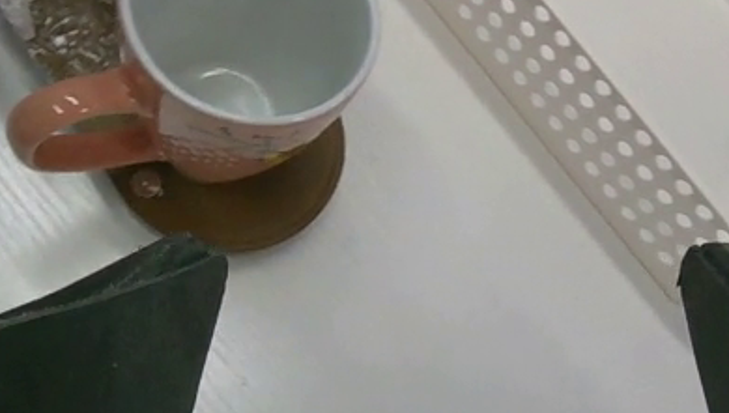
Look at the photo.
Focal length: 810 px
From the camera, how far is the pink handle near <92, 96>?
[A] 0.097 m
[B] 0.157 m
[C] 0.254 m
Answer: C
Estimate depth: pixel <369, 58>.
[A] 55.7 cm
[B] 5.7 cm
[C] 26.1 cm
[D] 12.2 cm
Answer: C
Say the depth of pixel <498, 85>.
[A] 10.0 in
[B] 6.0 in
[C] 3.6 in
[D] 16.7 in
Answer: D
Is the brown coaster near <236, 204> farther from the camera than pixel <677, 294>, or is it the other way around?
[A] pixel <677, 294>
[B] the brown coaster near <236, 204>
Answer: A
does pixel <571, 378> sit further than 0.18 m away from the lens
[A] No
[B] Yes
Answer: B
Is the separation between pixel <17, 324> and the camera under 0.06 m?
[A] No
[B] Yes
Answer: A
